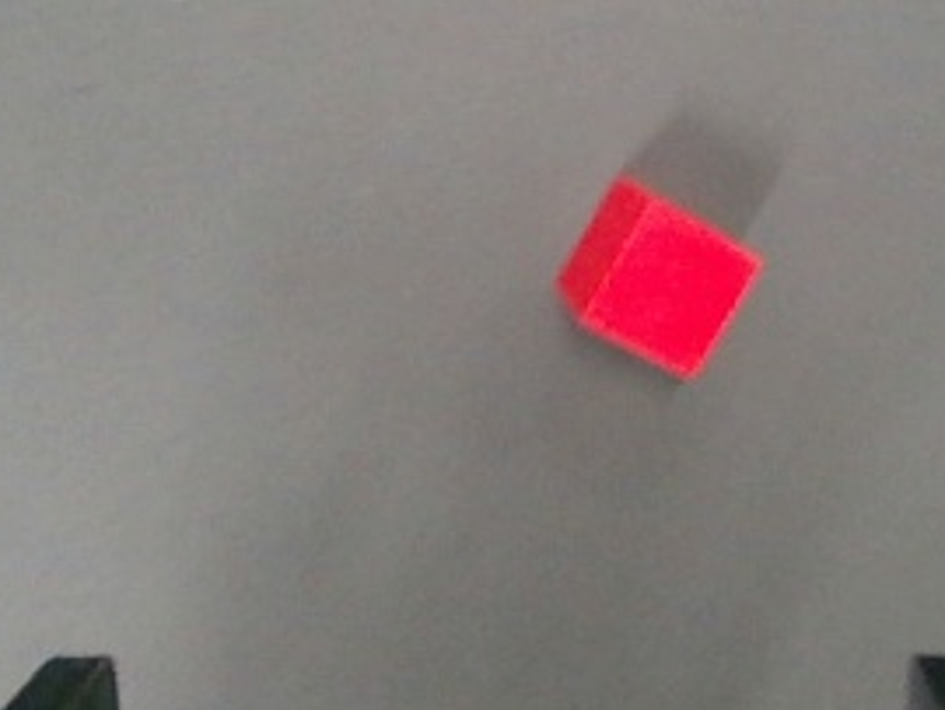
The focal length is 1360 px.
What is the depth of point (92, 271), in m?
0.344
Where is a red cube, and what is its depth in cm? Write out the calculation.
Pixel: (656, 281)
Edge pixels: (582, 238), (730, 325)
Size in pixels = sqrt((730 - 582)**2 + (325 - 238)**2) = 172 px
Physical size ~ 4.6 cm
Distance from the camera = focal length * physical size / size in pixels = 1360 * 4.6 / 172 = 36.4 cm
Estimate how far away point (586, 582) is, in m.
0.395
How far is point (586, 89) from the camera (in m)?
0.362
